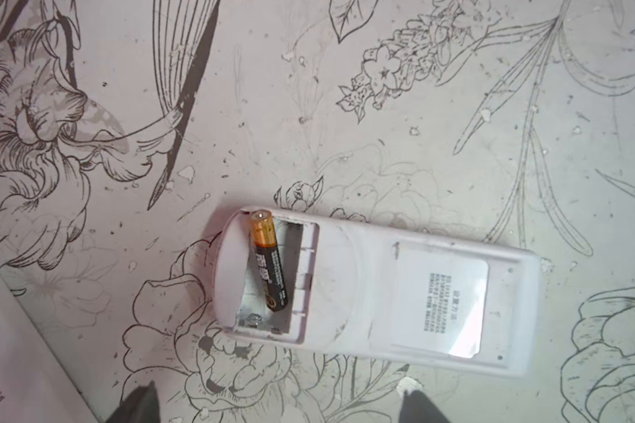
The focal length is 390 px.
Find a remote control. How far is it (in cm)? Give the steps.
Position in the image: (379, 291)
Edge pixels: (213, 267), (537, 317)
Span in pixels = sqrt((537 - 213)**2 + (317 - 267)**2) = 328 px
Actual span ~ 14.8 cm
Depth = focal length * actual span / span in pixels = 390 * 14.8 / 328 = 17.6 cm
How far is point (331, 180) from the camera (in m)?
0.188
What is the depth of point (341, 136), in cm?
18.8
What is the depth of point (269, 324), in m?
0.176
